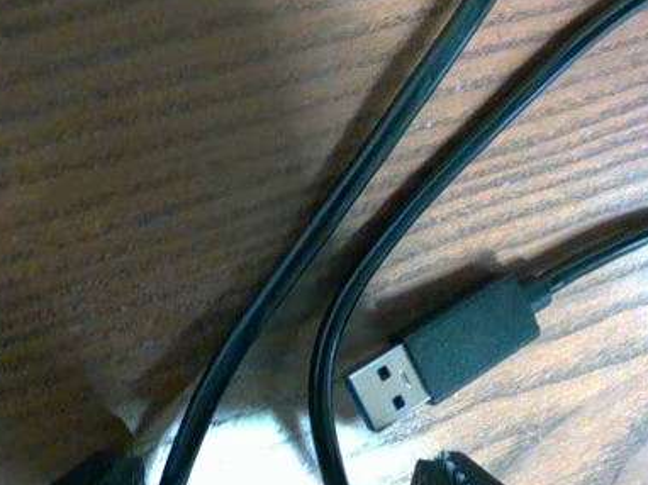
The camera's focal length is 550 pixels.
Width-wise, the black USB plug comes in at 15 millimeters.
